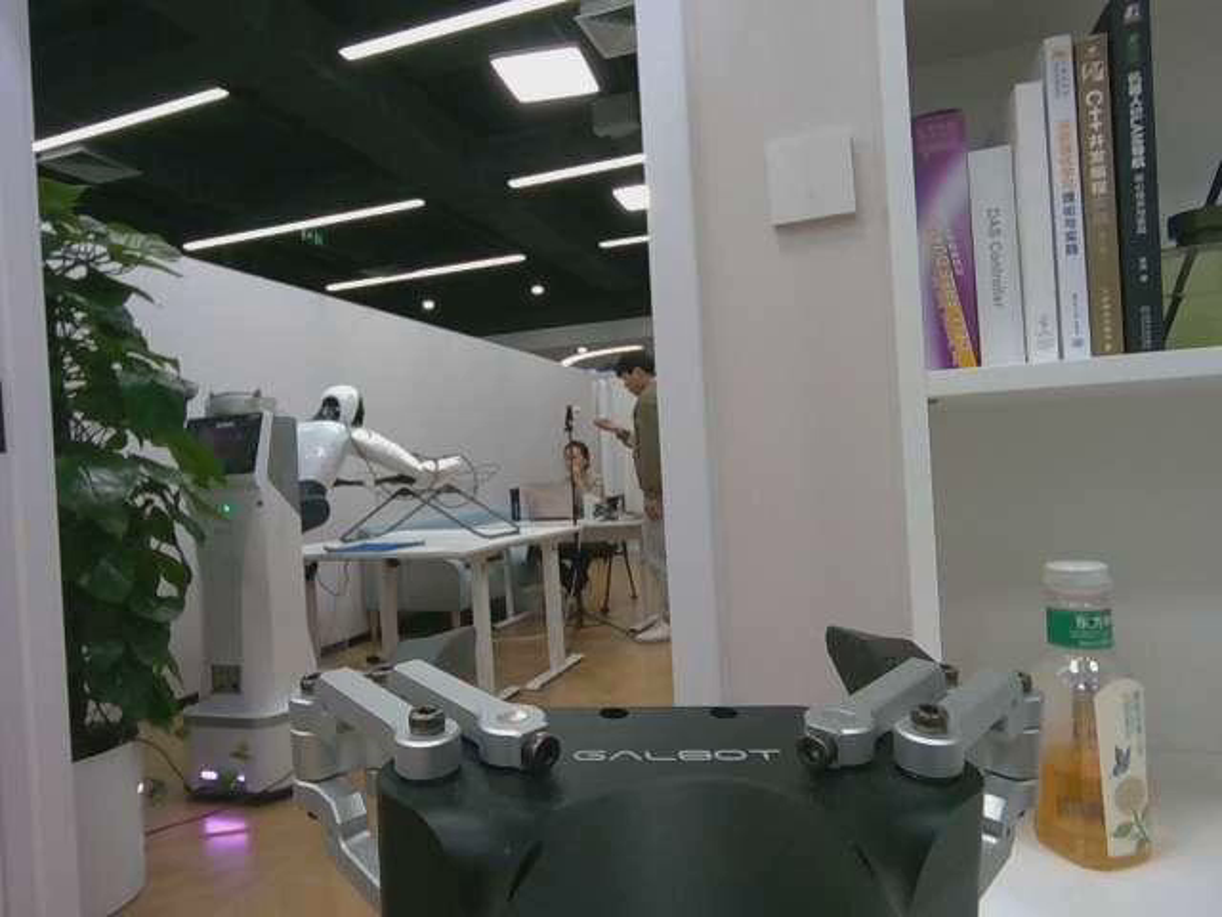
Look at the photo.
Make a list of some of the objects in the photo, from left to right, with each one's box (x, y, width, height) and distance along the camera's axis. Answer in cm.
green potted plant: [40, 180, 180, 735], 173.2 cm
white humanoid robot: [298, 386, 219, 155], 287.0 cm
white table: [304, 523, 278, 170], 309.4 cm
laptop: [519, 481, 54, 41], 461.0 cm
white square wall switch: [768, 126, 87, 99], 77.5 cm
purple book: [913, 111, 67, 258], 56.9 cm
white book: [968, 145, 59, 222], 55.7 cm
white book: [1008, 82, 52, 281], 54.3 cm
plastic tea bottle: [1033, 562, 118, 307], 50.2 cm
white book: [1037, 34, 55, 325], 53.6 cm
brown book: [1075, 34, 50, 321], 53.0 cm
black book: [1094, 0, 69, 352], 52.6 cm

